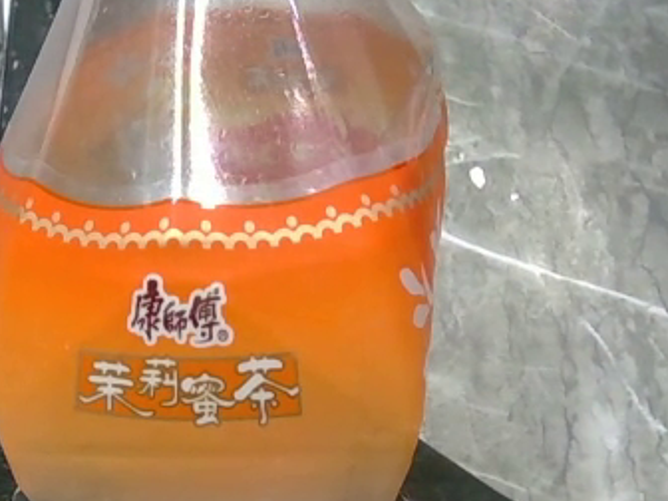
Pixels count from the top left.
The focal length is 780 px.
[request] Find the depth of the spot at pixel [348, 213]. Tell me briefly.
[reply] 3.2 inches, roughly.
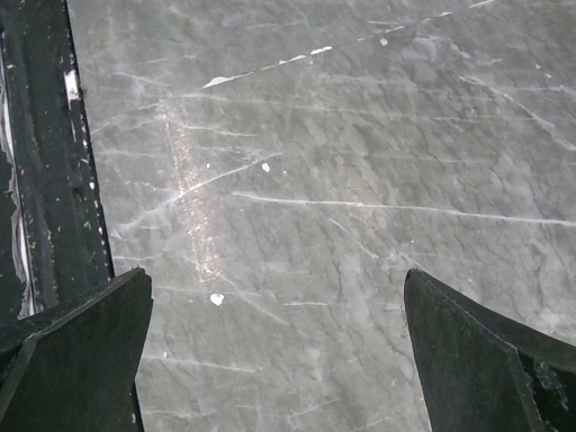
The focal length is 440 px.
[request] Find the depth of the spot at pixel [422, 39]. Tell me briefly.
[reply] 14.1 inches, roughly.
